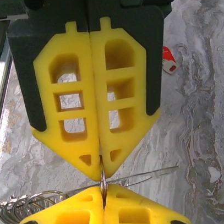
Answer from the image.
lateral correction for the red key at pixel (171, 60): right
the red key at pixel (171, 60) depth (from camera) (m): 0.35
